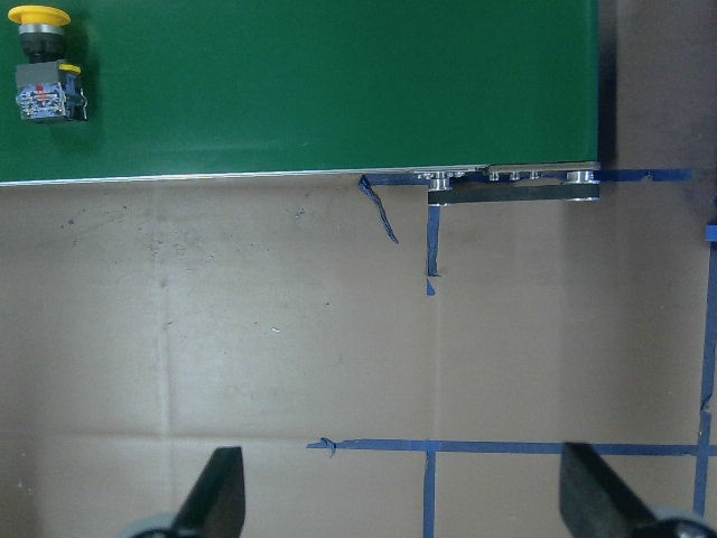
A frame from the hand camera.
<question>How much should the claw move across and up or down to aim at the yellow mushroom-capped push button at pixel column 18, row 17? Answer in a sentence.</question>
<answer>Slide 265 millimeters left and 217 millimeters up.</answer>
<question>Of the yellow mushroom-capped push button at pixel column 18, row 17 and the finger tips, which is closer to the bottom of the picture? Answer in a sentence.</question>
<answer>The finger tips are closer to the bottom edge than the yellow mushroom-capped push button at pixel column 18, row 17.</answer>
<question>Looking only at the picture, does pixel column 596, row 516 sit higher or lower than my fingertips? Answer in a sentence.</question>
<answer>Pixel column 596, row 516 is lower in the picture.</answer>
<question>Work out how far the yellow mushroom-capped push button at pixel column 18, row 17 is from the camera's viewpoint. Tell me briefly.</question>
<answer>Roughly 380 millimeters from the viewpoint.</answer>
